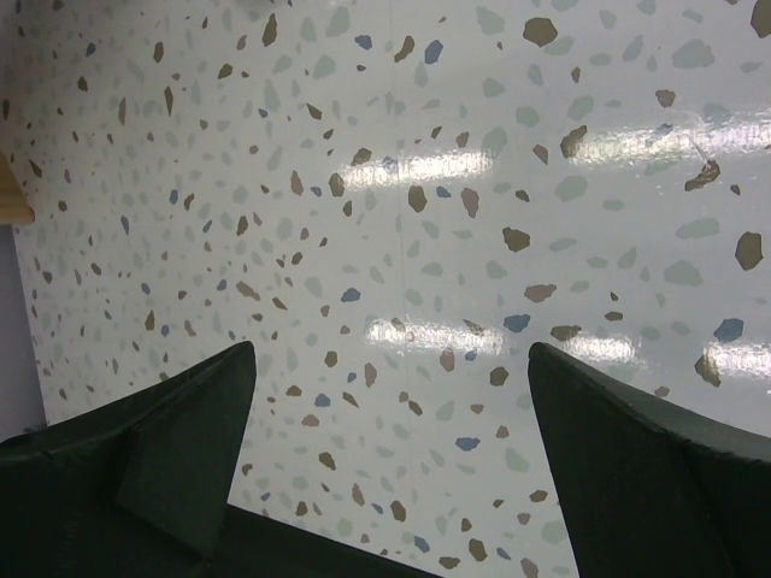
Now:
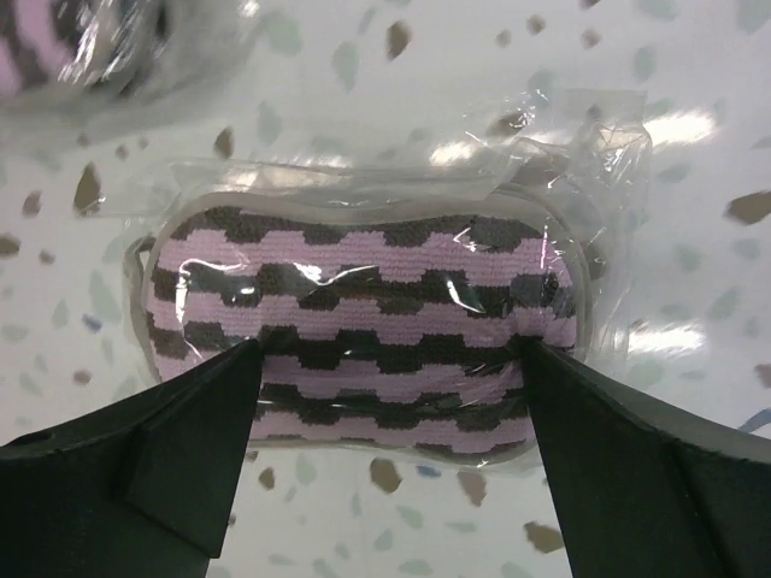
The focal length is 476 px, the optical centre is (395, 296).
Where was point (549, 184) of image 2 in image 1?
out of view
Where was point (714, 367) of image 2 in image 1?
[628, 96]
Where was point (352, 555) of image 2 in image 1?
[393, 263]
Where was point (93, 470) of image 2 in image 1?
on the gripper
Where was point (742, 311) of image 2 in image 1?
[645, 52]
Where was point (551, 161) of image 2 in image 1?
out of view
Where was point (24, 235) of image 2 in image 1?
[235, 62]
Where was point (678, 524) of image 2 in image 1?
on the gripper
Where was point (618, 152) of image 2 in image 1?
out of view
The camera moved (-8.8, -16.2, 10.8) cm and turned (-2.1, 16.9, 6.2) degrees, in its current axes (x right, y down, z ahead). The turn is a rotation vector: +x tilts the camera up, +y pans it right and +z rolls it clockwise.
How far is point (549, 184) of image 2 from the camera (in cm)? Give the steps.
Same point in image 1: out of view, so can't triangulate
Depth ≈ 17.6 cm
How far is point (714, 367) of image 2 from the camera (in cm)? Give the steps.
Same point in image 1: (628, 96)
Lens distortion: small
With the camera's turn undone = (628, 96) rotated by (2.1, -16.9, -6.2) degrees = (453, 78)
Disparity in y = 78 - 367 = -289 px
Pixels from centre = 78 - 296 = -218 px
Depth = (focal length × move down - pixels from centre × move ahead) / disparity = (476 × (-16.2) - (-218) × 10.8) / (-289) = (-7711.2 - (-2354.4)) / (-289) = -5356.8 / (-289) = 18.5 cm
